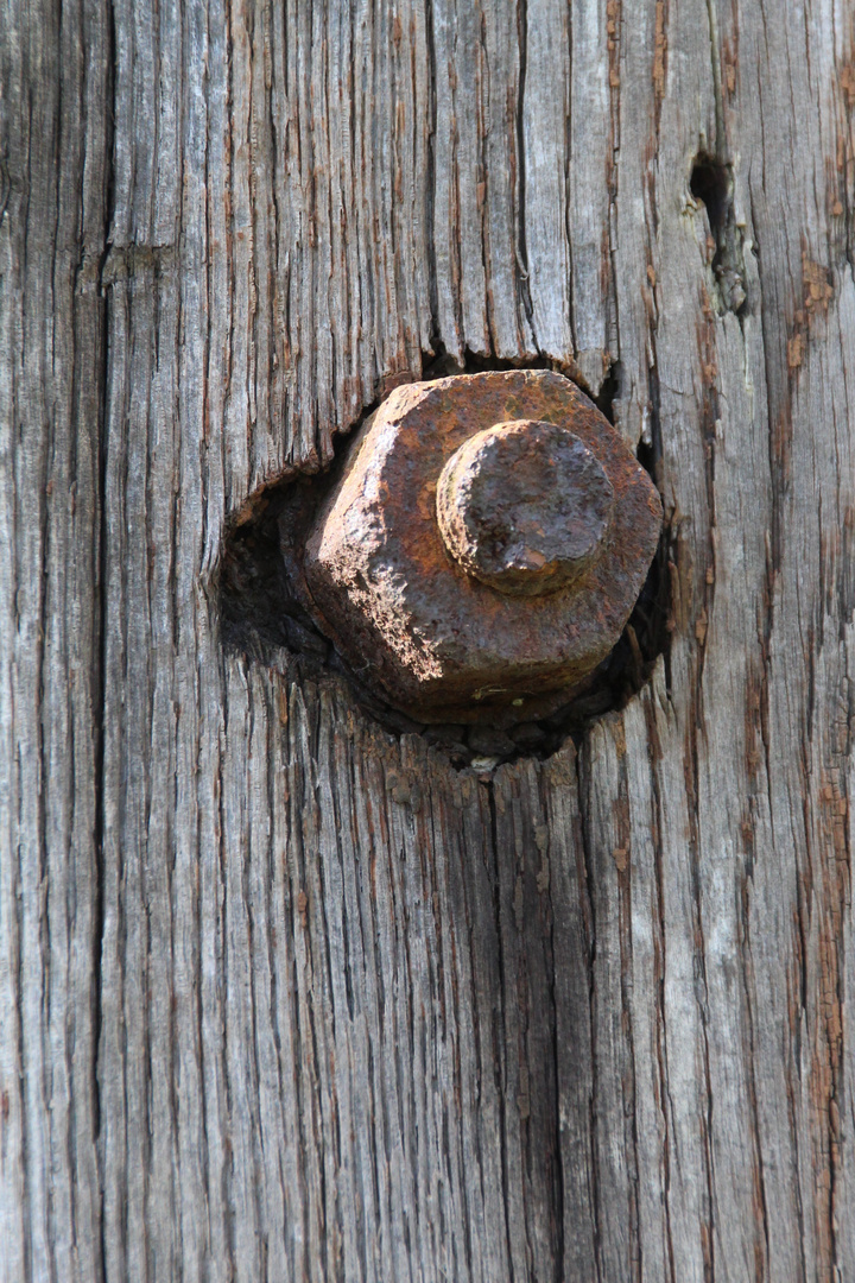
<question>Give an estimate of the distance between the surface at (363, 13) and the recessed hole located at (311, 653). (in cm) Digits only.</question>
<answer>7.5</answer>
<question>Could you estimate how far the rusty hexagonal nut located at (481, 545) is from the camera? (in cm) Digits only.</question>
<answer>14.3</answer>
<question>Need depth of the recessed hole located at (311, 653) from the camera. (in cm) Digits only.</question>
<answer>16.0</answer>
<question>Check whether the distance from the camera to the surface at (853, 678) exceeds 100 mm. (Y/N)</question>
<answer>Y.</answer>
